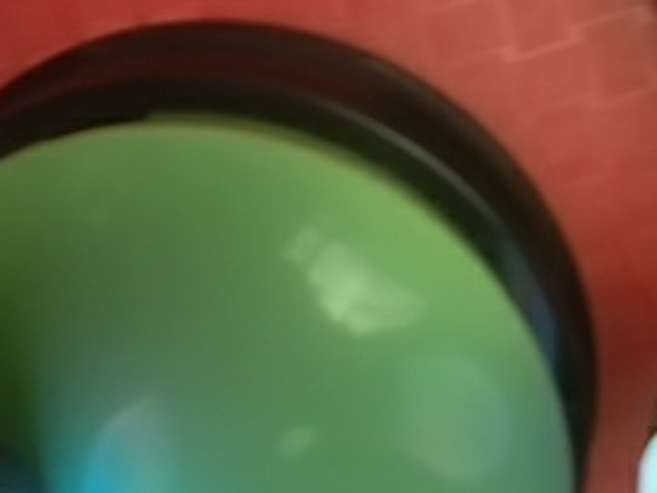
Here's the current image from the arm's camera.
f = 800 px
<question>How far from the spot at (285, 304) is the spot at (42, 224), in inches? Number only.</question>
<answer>0.8</answer>
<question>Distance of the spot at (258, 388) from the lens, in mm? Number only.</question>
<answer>67</answer>
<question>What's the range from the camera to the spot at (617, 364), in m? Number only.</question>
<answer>0.101</answer>
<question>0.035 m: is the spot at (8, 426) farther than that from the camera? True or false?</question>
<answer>True</answer>
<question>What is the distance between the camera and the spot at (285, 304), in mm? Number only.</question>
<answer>66</answer>
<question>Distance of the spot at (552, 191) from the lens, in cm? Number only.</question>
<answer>9.6</answer>
